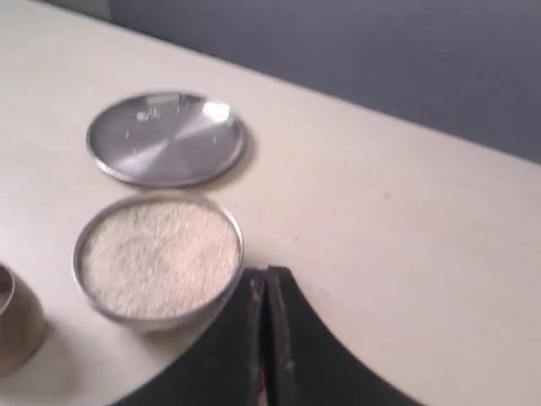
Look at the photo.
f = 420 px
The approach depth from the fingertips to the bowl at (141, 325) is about 5.9 in.
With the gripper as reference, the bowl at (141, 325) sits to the left.
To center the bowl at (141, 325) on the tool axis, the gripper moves 3.6 in to the left and 5.1 in down.
